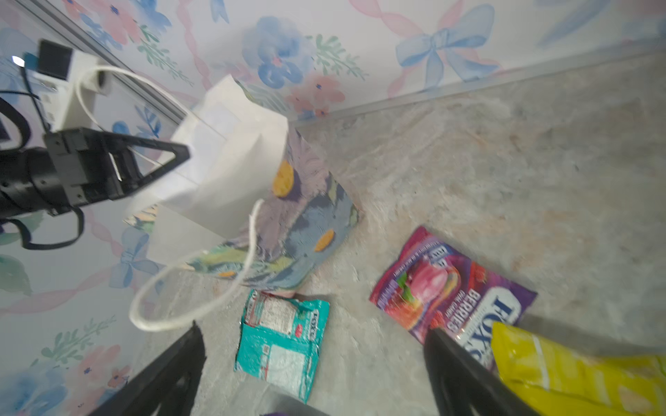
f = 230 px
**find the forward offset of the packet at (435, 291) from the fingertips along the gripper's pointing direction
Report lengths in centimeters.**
The packet at (435, 291) is 16.1 cm ahead.

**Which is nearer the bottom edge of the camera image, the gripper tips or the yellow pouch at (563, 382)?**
The yellow pouch at (563, 382) is nearer the bottom of the camera image than the gripper tips.

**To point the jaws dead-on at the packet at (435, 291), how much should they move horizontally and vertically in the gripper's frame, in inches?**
Go 6.3 in right and 5.4 in down.

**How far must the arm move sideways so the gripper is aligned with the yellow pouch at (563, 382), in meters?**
It comes to 0.235 m right.

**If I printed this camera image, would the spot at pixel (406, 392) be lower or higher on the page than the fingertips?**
The spot at pixel (406, 392) is lower in the camera image.

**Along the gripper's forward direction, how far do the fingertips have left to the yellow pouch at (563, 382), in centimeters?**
Roughly 6.3 cm.

